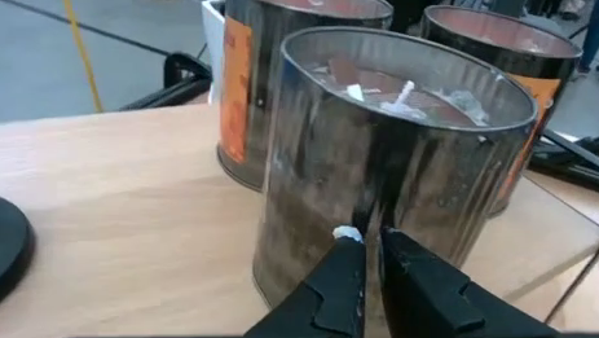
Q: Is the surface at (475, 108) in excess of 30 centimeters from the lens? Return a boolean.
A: false
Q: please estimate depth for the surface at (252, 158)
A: 20.1 centimeters
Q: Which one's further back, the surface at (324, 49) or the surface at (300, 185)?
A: the surface at (324, 49)
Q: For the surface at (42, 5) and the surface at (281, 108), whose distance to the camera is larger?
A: the surface at (42, 5)
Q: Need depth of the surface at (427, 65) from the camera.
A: 14.7 centimeters
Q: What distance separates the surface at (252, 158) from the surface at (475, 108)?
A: 10.6 centimeters
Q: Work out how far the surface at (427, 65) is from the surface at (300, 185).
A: 7.1 centimeters
